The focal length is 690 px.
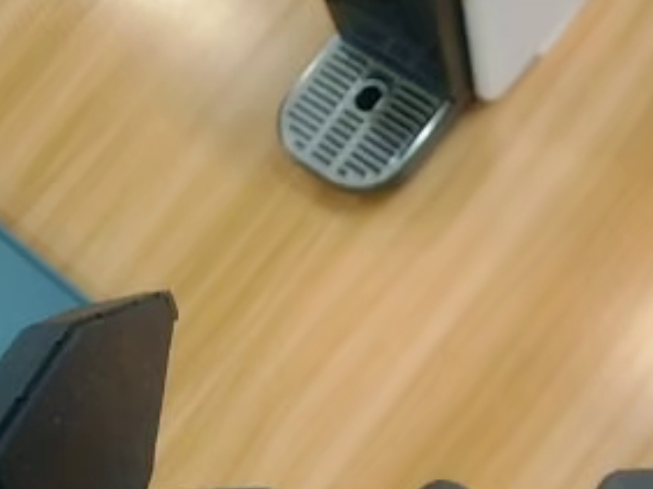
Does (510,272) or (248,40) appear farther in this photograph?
(248,40)

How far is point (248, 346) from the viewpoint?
1.306 feet

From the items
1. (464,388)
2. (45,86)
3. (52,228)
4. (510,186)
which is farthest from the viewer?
(45,86)

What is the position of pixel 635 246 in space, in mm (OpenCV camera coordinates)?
(165, -1, 352)

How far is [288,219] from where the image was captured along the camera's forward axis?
16.49 inches

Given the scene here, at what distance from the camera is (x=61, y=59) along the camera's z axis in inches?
19.94

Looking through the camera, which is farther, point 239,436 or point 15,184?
point 15,184

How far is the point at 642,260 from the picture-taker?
1.144 feet

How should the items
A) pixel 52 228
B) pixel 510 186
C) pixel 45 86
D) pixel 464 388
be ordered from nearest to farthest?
pixel 464 388, pixel 510 186, pixel 52 228, pixel 45 86

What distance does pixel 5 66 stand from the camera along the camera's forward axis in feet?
1.696

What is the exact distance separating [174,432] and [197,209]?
132 mm

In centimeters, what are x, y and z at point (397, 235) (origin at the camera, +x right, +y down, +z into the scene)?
(4.0, -0.5, 39.6)

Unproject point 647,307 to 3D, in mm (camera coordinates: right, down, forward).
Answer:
(167, 31, 339)

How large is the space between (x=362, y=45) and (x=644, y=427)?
0.854 feet

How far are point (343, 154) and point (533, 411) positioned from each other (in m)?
0.174

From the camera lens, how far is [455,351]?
14.25 inches

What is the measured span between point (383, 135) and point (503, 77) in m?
0.076

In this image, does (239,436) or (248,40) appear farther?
(248,40)

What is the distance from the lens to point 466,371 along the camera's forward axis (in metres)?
0.356

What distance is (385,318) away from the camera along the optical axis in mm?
380

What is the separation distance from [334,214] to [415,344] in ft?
0.303

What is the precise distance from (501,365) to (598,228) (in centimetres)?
9.3

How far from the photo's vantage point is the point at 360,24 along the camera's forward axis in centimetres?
38.6
